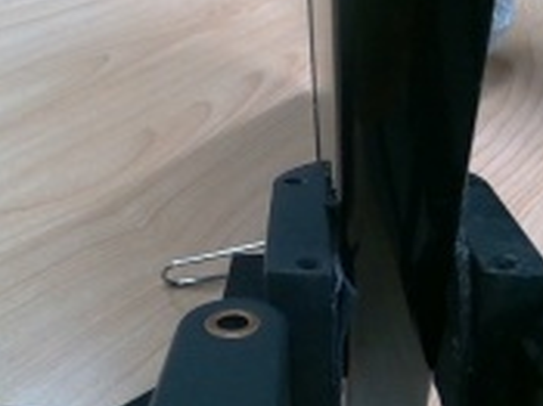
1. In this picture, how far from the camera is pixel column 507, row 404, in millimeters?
83mm
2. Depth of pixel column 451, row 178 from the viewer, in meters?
0.07m
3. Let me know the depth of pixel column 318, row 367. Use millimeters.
81mm
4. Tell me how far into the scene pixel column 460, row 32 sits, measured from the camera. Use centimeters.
6cm
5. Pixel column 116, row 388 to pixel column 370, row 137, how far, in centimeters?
21cm
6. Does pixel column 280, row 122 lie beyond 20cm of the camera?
Yes
